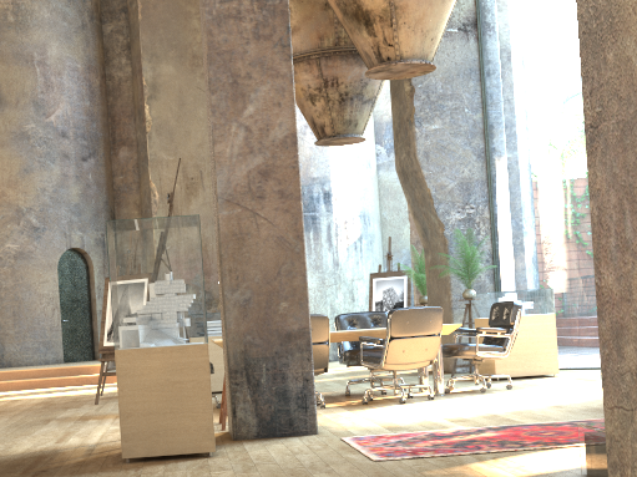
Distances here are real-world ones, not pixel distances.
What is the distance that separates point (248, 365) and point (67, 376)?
11.3 m

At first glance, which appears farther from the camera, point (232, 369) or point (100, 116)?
point (100, 116)

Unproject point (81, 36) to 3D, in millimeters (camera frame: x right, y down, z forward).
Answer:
(-4830, -4096, 22388)

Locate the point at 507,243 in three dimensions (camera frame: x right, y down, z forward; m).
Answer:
(4.73, 0.16, 28.09)

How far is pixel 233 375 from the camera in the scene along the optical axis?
780 cm

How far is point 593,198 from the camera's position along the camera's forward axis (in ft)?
4.39

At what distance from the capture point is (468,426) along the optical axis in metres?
7.78

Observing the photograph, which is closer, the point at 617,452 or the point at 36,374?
the point at 617,452

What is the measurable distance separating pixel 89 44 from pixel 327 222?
20.2 feet

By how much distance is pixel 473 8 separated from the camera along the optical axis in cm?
1500

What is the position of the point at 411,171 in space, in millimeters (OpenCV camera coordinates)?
(1257, -900, 15203)

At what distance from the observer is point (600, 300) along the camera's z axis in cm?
133

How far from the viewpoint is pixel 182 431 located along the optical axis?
6818 mm

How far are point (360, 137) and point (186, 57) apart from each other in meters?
3.63

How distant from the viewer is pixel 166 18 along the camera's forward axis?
14991 mm

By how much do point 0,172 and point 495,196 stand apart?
12.5 meters

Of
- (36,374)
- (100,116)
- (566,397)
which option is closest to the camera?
(566,397)

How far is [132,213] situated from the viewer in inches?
908

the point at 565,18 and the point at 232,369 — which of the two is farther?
the point at 565,18

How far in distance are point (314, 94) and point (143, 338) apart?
41.3ft

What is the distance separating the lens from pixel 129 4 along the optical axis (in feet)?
76.4

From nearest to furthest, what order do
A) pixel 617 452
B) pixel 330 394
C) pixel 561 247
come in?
pixel 617 452 → pixel 330 394 → pixel 561 247

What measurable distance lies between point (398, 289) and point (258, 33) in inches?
392
